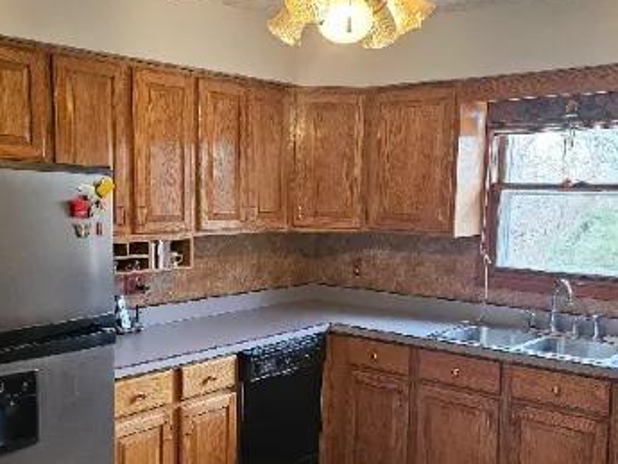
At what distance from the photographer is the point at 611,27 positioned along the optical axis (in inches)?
131

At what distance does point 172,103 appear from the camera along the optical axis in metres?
3.45

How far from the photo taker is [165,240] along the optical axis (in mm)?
3511

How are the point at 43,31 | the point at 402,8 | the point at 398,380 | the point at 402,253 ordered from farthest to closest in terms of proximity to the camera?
the point at 402,253, the point at 398,380, the point at 43,31, the point at 402,8

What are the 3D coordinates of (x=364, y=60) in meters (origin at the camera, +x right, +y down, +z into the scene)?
(0.29, -0.90, 4.04)

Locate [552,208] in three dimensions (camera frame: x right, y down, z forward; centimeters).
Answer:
(120, -11, 381)

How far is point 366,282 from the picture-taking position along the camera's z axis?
4390 millimetres

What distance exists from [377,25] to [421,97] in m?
1.88

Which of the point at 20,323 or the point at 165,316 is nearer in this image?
the point at 20,323

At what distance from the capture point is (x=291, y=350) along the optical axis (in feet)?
11.6

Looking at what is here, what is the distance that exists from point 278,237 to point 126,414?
179 centimetres

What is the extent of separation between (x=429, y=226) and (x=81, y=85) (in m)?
1.80

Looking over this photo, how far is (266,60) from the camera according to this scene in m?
3.92

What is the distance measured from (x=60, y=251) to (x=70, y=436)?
0.64 meters

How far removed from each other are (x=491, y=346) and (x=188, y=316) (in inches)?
60.2

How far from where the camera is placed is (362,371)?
3.69 meters

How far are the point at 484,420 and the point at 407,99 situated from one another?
1.64 m

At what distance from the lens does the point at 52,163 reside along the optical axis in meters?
2.66

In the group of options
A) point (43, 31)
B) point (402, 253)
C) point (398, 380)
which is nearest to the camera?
point (43, 31)

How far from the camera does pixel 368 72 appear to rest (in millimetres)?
4037

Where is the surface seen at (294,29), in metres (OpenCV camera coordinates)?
(-0.04, -0.54, 2.08)

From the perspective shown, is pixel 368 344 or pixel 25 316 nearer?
pixel 25 316

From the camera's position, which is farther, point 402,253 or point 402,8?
point 402,253
